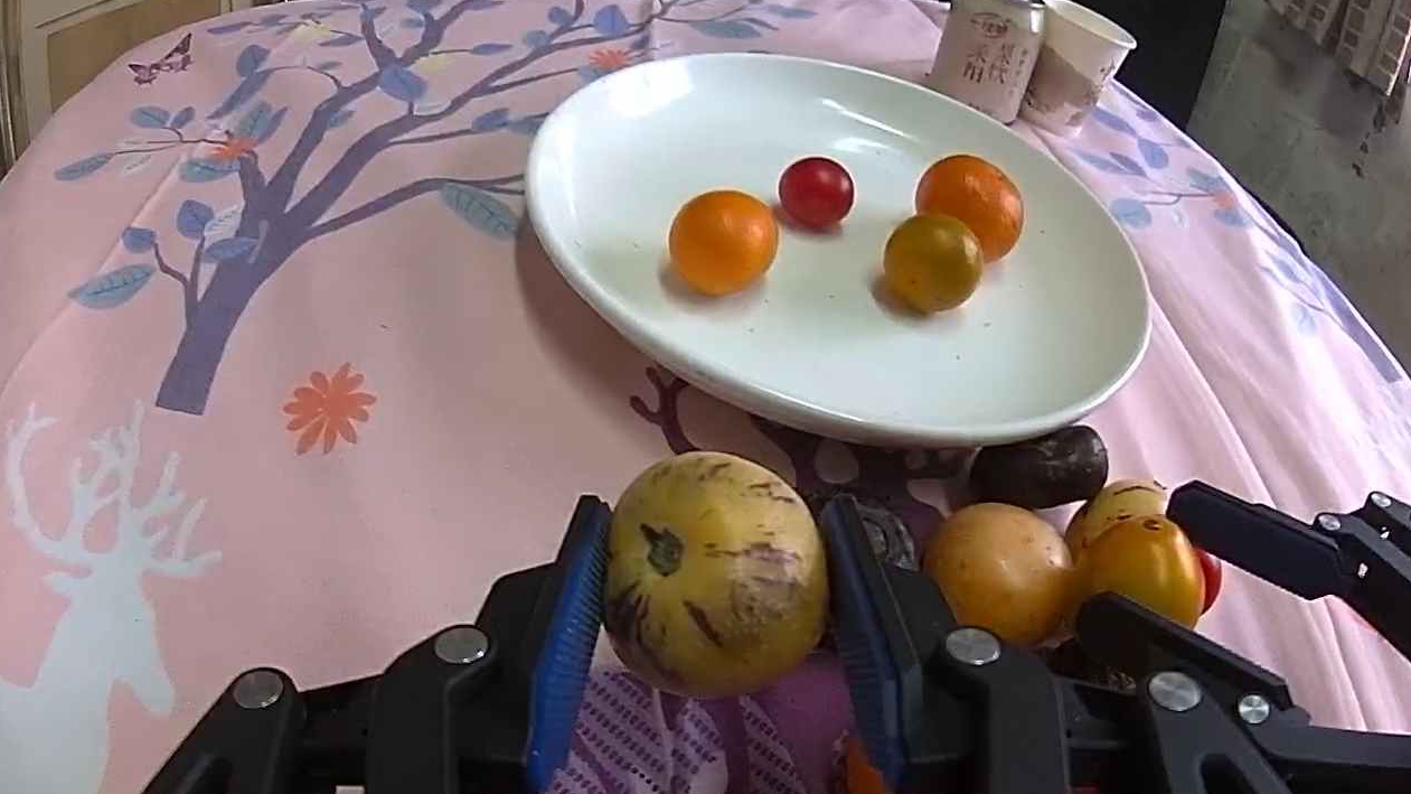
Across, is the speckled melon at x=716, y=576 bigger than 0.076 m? No
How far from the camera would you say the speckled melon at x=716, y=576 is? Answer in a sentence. The speckled melon at x=716, y=576 sits 9.7 cm from the camera.
